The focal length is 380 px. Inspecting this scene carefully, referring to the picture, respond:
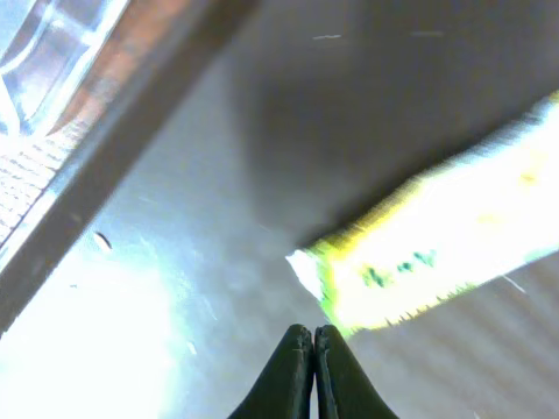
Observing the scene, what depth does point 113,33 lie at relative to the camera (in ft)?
0.389

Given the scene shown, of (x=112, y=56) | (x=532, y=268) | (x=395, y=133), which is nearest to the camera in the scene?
(x=112, y=56)

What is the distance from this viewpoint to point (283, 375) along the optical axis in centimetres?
6.8

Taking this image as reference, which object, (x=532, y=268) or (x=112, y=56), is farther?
(x=532, y=268)

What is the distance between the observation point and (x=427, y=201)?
12.9 centimetres

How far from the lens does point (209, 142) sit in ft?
0.437

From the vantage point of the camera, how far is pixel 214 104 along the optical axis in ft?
0.426

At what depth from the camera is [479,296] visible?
6.82 inches

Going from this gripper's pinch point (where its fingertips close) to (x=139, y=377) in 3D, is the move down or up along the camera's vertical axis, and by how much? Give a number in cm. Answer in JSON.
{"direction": "down", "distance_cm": 3.4}

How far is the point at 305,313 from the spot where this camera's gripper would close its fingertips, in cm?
6.6

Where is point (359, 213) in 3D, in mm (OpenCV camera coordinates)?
(32, 2, 150)

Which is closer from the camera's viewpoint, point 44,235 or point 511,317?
point 44,235

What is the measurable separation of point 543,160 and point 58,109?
0.163 metres

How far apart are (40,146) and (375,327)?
146 mm

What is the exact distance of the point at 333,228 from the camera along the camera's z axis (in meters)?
0.150

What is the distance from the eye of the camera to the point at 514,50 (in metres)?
0.140

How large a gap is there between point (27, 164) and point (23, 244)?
2.8cm

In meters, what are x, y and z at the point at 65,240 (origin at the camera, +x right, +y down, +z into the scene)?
(-0.073, 0.011, 0.135)

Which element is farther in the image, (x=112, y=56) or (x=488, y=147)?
(x=488, y=147)

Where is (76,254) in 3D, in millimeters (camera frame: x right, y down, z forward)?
(-71, 16, 137)

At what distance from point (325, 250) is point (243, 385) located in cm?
7.1

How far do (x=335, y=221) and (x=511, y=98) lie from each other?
8.8 centimetres

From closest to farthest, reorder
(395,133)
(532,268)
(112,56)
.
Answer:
(112,56) → (395,133) → (532,268)

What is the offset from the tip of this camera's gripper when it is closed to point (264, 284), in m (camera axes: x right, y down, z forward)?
(-0.012, -0.004, 0.058)

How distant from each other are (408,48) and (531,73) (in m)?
0.056

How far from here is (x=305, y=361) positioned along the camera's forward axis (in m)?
0.078

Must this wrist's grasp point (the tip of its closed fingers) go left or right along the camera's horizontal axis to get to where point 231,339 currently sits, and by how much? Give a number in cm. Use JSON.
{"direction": "left", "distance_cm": 2.6}
